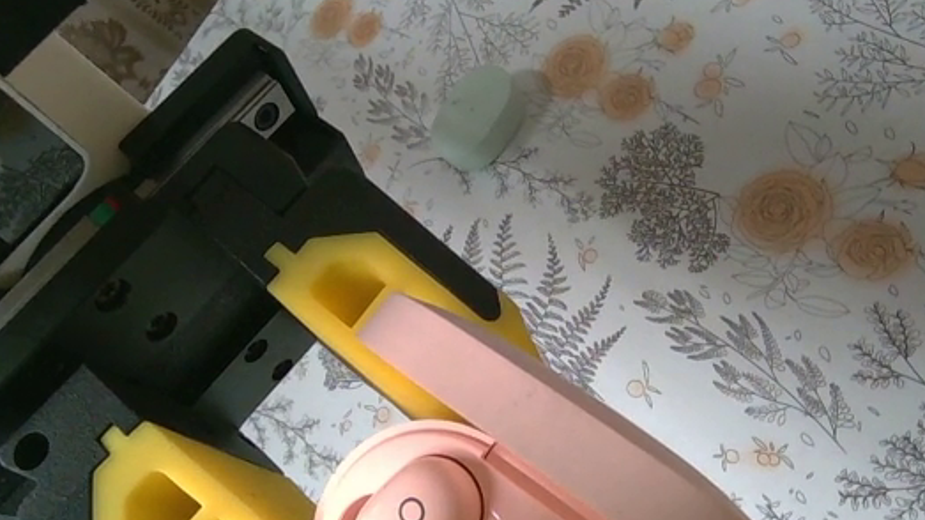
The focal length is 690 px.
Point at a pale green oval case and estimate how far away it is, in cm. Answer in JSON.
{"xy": [478, 115], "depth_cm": 38.5}
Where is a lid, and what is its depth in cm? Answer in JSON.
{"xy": [589, 446], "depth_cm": 8.2}
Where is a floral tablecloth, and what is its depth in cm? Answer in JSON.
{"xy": [819, 225], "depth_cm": 30.3}
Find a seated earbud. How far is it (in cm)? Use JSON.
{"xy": [407, 517], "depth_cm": 10.0}
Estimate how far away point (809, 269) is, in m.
0.300
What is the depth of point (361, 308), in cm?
12.0
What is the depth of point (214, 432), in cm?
14.2
